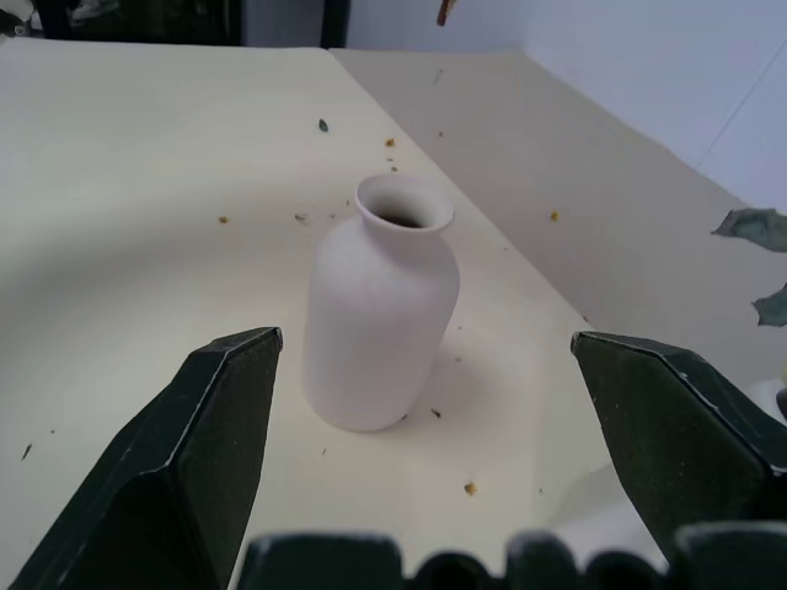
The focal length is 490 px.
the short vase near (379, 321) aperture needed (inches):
2.8
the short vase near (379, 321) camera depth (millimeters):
230
